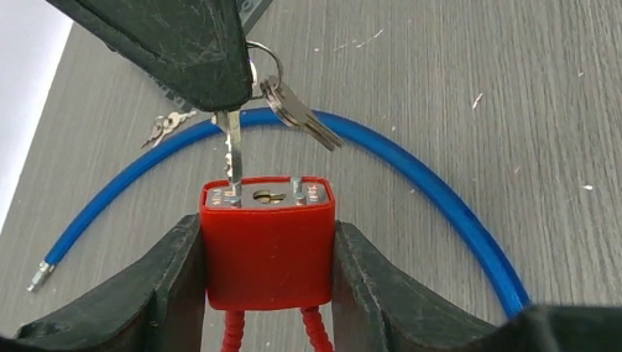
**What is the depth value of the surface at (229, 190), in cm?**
~13.7 centimeters

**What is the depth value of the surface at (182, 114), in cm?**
~45.9 centimeters

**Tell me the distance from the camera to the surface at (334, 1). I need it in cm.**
~40.3 centimeters

